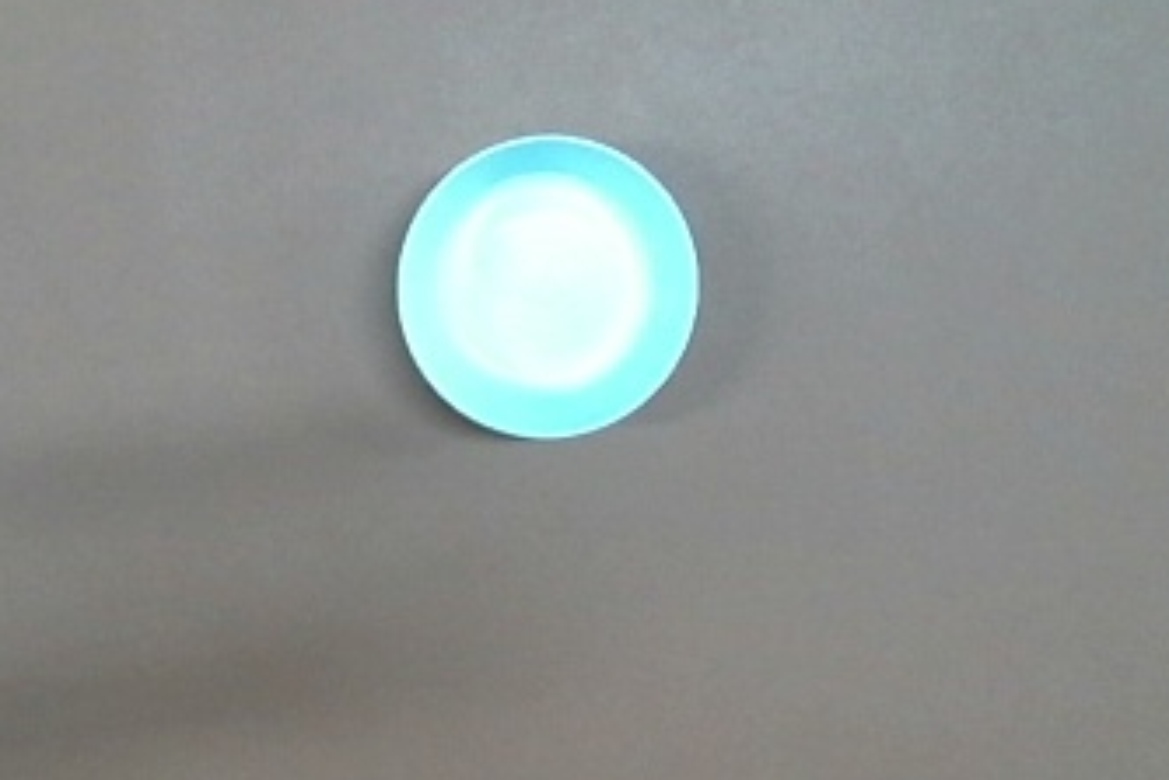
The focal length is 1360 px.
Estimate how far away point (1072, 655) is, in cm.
61.1
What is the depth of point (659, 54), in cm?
56.8
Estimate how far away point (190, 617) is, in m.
0.614
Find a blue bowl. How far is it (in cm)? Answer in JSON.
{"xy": [547, 281], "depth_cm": 58.4}
